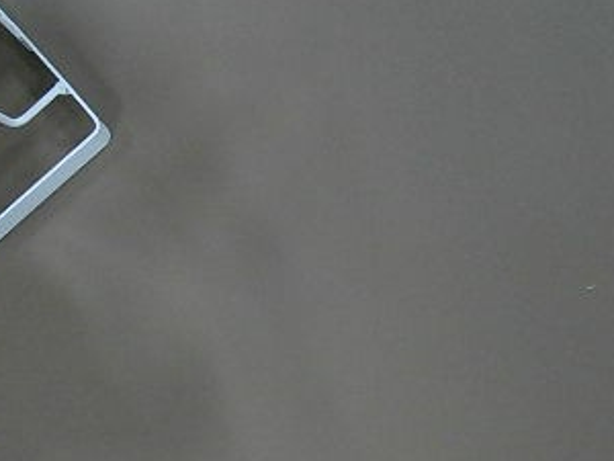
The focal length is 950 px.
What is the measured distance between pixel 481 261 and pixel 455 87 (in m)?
0.072

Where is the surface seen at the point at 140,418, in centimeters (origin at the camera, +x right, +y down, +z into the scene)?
(-6.7, 7.5, 37.7)

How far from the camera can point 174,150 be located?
1.309ft

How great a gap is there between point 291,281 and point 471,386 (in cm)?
8.2

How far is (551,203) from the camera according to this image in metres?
0.377

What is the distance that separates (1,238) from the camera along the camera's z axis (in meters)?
0.398

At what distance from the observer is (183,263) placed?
1.275ft

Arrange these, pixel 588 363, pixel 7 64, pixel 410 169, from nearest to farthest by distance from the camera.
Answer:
pixel 588 363, pixel 410 169, pixel 7 64

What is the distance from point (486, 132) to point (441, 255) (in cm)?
5.3

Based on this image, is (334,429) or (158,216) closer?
(334,429)

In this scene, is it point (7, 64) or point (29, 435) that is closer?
point (29, 435)

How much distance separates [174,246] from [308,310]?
0.201 feet

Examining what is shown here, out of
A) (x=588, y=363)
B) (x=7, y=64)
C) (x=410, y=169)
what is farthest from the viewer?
(x=7, y=64)

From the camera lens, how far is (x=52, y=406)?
38.2 centimetres

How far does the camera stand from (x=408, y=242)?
38.0cm

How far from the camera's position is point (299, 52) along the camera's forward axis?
402 mm

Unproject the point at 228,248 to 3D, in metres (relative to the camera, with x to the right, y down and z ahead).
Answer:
(-0.032, 0.008, 0.388)

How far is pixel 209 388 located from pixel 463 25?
18.0 cm

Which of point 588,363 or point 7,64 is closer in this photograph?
point 588,363

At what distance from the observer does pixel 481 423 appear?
0.362m

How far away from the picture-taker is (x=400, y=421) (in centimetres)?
36.6

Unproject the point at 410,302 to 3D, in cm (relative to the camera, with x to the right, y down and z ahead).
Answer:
(4.1, 2.8, 37.5)

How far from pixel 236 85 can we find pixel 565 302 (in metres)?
0.160
